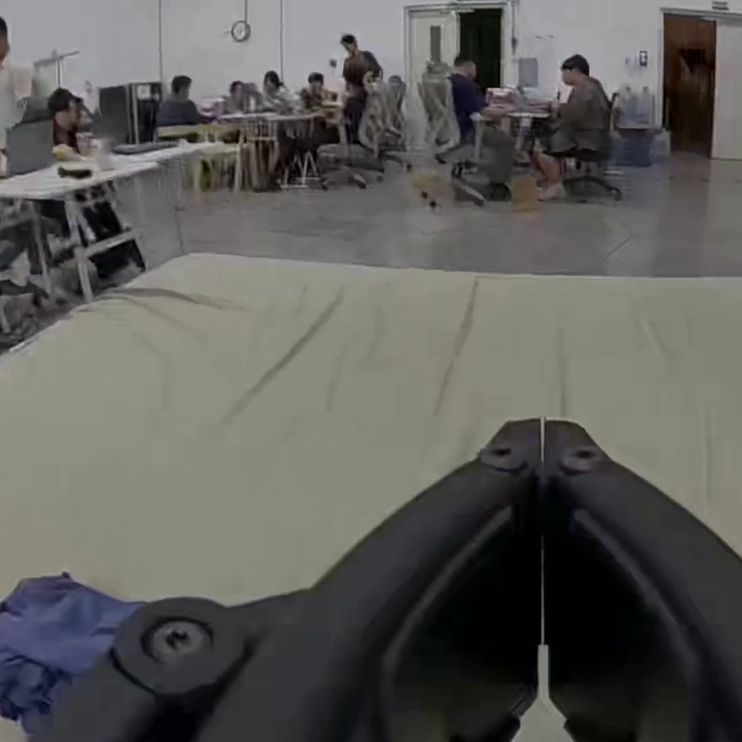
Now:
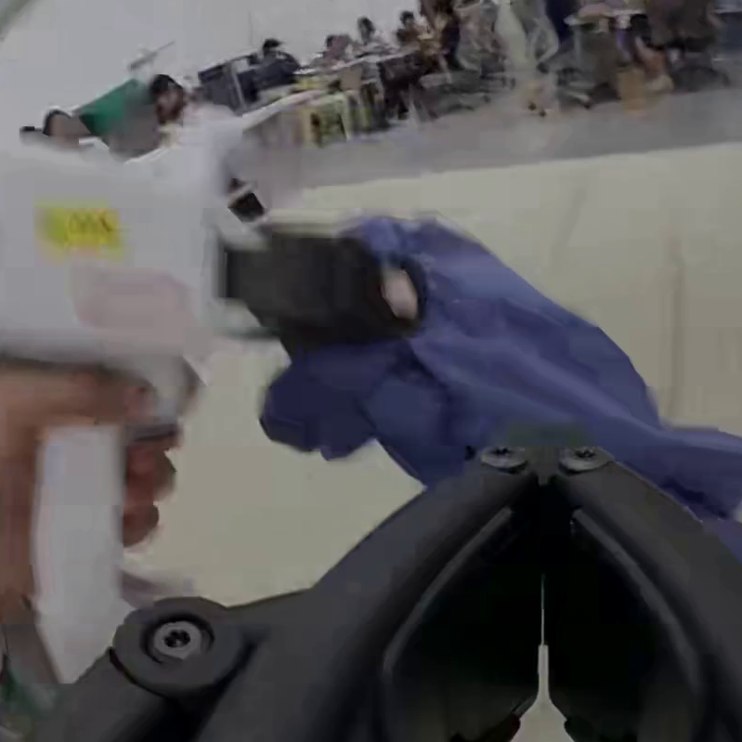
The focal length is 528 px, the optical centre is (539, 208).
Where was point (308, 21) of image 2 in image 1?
[217, 63]
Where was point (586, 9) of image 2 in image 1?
[491, 107]
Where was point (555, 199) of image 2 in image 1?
[450, 313]
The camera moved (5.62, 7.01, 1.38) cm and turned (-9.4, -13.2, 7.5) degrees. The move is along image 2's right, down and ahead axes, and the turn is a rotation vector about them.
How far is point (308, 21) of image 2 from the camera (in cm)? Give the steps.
In image 1: (217, 63)
Lens distortion: too large to triangulate
Depth ≈ 721.8 cm
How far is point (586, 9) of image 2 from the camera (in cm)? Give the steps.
In image 1: (491, 107)
Lens distortion: too large to triangulate
Depth ≈ 430.8 cm
